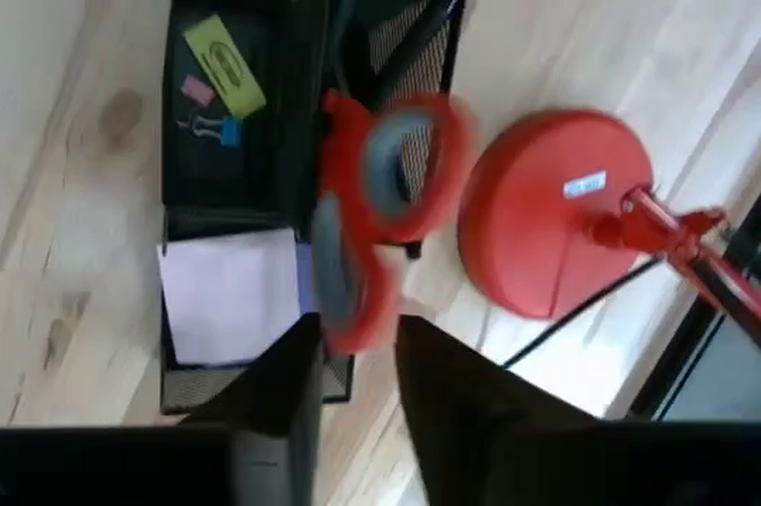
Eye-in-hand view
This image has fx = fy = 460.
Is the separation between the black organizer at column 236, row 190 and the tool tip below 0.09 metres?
no
